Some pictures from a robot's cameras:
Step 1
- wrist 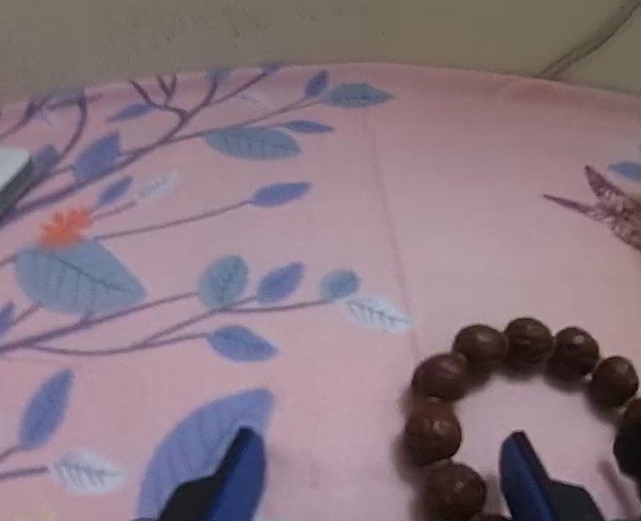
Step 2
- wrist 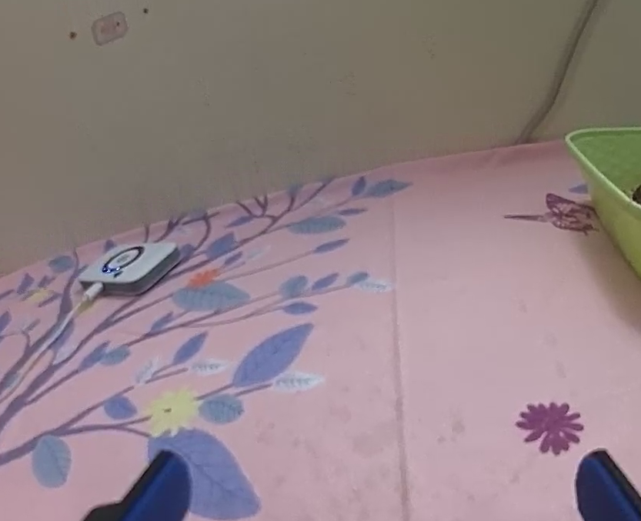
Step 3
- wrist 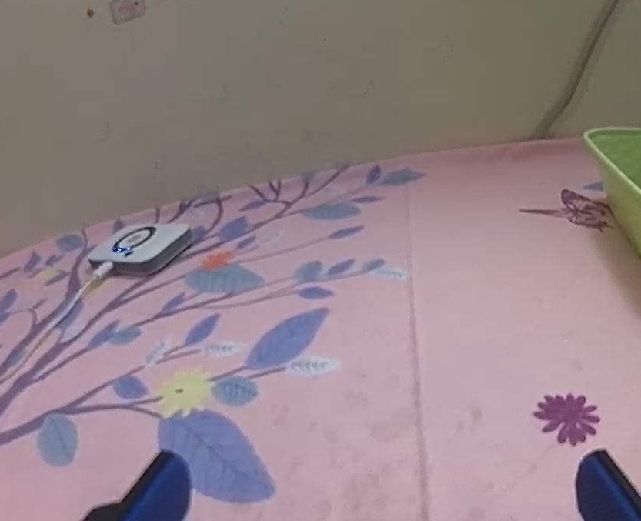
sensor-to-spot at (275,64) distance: 397 mm
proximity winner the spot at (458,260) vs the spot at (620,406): the spot at (620,406)
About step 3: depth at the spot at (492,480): 143 mm
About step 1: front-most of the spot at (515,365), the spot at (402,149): the spot at (515,365)
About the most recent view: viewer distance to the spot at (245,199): 447 mm
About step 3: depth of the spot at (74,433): 213 mm
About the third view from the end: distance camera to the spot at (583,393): 136 mm
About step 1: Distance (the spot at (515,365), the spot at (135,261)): 141 mm
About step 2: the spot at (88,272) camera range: 395 mm
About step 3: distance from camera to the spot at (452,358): 202 mm
